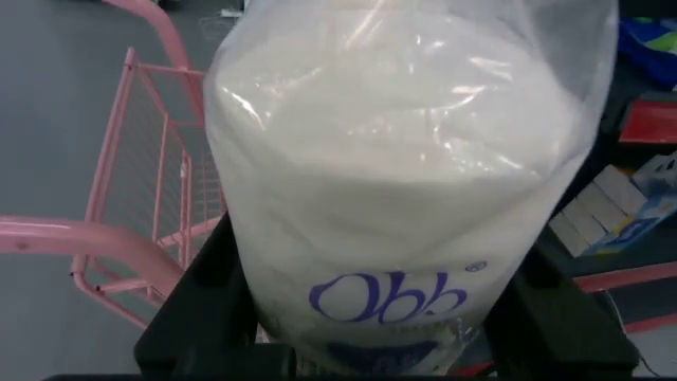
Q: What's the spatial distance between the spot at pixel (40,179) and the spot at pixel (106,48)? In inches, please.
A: From the spot at pixel (40,179) to the spot at pixel (106,48) it is 36.7 in.
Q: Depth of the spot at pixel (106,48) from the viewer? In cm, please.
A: From the lens, the spot at pixel (106,48) is about 184.5 cm away.
